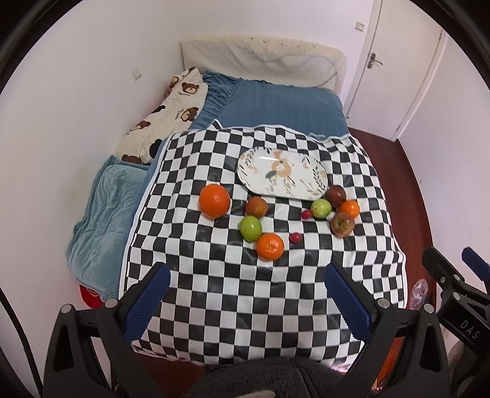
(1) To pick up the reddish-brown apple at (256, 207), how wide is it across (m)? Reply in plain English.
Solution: Measured across, the reddish-brown apple at (256, 207) comes to 0.055 meters.
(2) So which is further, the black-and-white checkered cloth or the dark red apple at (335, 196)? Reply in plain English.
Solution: Between the dark red apple at (335, 196) and the black-and-white checkered cloth, the one that lies farther from the camera is the dark red apple.
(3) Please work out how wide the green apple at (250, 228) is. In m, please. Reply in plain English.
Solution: The true width of the green apple at (250, 228) is 0.053 meters.
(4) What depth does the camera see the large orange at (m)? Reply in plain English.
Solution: The large orange sits 0.442 meters from the camera.
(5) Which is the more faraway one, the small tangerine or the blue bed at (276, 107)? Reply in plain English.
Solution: In this photo, of the small tangerine and the blue bed, the more distant one is the blue bed.
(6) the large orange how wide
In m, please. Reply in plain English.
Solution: The real-world width of the large orange is close to 0.078 meters.
